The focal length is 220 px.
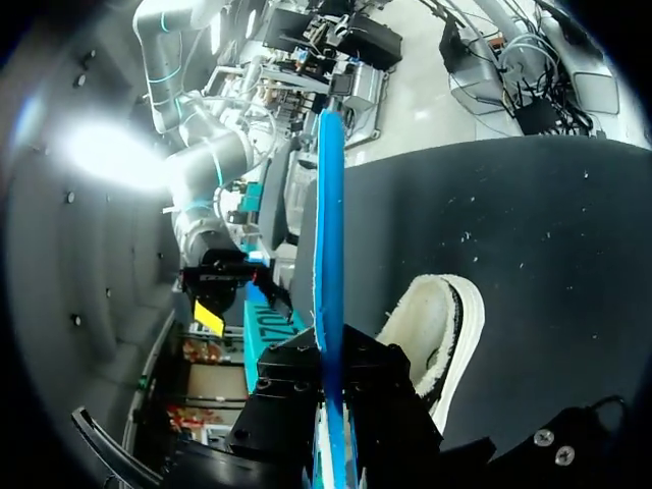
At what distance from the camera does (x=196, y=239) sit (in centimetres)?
28.0

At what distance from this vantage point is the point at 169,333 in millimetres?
3303

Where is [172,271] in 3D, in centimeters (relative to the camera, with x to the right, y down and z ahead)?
(-386.6, 49.9, 415.2)

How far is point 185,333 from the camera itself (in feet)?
10.14

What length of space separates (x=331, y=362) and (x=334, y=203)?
0.213 feet

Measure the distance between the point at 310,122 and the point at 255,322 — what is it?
2.98m

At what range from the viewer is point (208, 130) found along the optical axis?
0.30 metres

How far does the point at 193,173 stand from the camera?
0.29 metres

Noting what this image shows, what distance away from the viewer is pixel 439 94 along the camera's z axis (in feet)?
3.18

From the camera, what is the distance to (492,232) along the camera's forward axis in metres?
0.16

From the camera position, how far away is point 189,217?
0.31 meters

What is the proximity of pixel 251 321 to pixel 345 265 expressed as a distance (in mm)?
312

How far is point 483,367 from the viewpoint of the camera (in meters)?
0.14

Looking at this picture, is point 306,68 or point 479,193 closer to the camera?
point 479,193

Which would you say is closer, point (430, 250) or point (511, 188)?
point (511, 188)

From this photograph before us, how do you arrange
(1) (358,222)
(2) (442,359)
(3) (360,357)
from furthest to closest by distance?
(1) (358,222)
(2) (442,359)
(3) (360,357)

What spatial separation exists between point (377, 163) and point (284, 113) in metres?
3.98

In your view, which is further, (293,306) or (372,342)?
(293,306)

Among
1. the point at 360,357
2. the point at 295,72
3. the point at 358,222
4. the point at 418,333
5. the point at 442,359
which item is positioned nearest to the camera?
the point at 360,357

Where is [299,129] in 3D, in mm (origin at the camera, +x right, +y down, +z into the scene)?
(-505, -1830, 2865)

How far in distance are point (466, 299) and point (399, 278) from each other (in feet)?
0.40

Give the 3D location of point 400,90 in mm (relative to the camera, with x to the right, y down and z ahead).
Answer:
(549, -1288, 1307)

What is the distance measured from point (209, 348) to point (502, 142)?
14.416 ft
